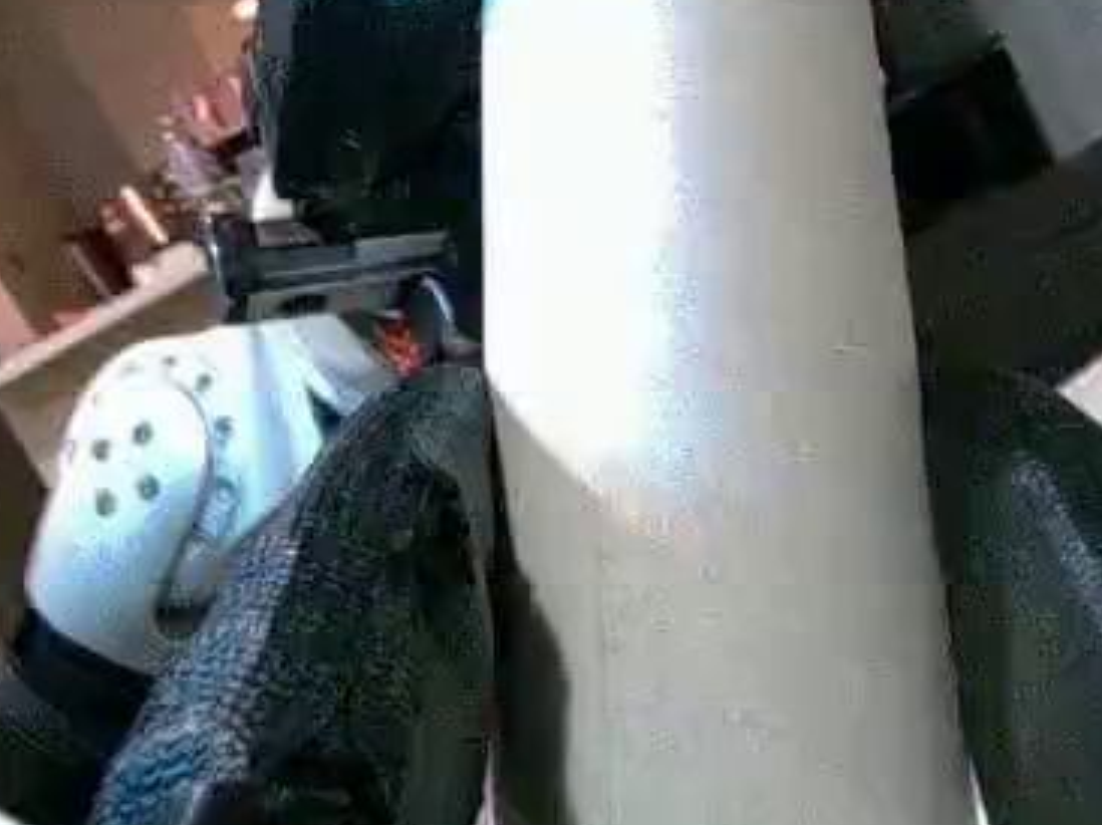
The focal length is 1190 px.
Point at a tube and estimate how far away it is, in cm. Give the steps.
Location: (703, 329)
Edges: (487, 334), (904, 274)
Size in the image = sqrt((904 - 487)^2 + (334 - 274)^2) = 421 px
Real size: about 3.8 cm
Depth = focal length * real size / size in the image = 1190 * 3.8 / 421 = 10.7 cm
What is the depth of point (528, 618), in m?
0.095
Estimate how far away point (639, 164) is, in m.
0.104
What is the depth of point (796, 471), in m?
0.096
